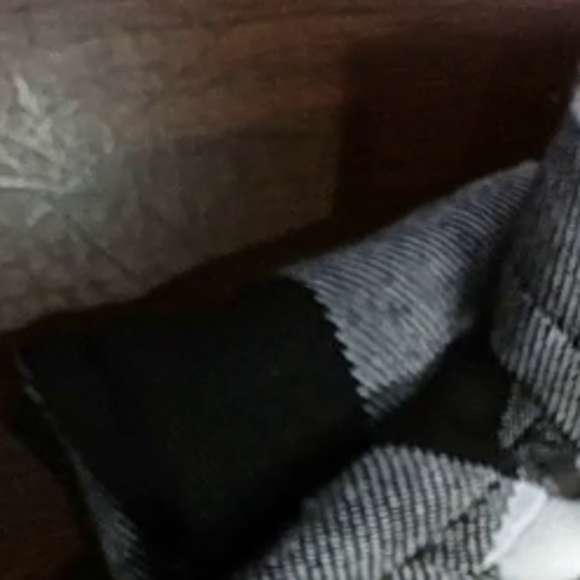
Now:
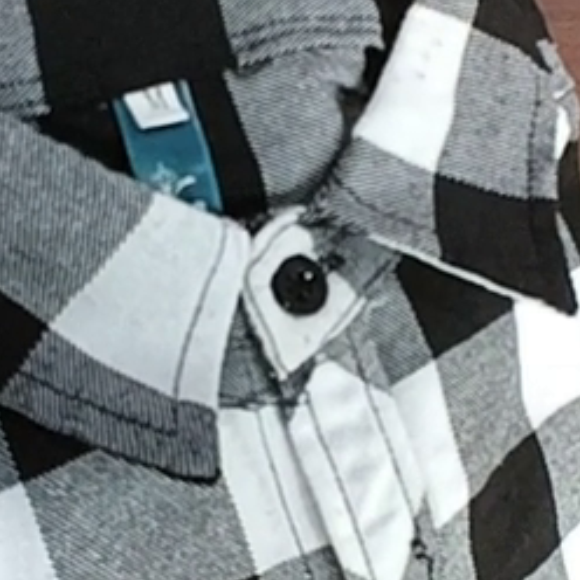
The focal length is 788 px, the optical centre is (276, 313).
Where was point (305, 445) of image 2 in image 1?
out of view
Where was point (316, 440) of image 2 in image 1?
out of view
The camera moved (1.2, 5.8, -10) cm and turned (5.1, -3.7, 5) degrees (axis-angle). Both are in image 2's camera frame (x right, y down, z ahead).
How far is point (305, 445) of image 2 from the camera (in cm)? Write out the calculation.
Same point in image 1: out of view, so can't triangulate
Depth by eye ≈ 15.7 cm
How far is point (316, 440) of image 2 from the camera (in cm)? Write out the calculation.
Same point in image 1: out of view, so can't triangulate
Depth by eye ≈ 15.8 cm
